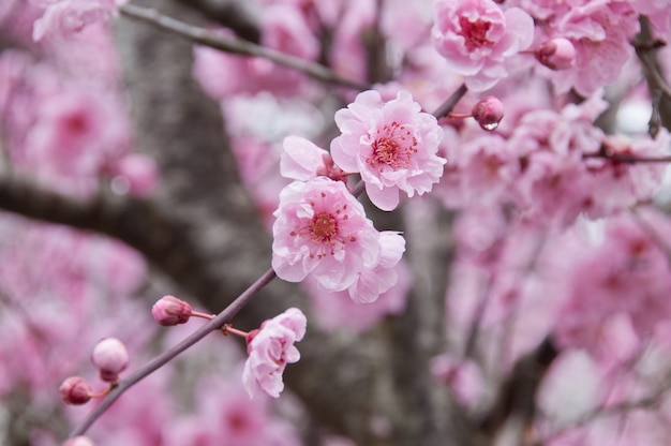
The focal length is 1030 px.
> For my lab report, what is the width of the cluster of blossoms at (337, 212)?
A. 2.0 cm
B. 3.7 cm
B
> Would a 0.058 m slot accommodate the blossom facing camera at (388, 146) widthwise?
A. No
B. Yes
B
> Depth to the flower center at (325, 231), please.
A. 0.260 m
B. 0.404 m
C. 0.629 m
A
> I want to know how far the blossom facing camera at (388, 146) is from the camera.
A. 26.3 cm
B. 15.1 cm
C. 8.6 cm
A
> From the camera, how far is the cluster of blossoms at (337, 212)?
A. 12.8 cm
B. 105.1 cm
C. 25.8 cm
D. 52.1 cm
C
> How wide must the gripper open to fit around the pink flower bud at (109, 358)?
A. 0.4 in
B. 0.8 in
A
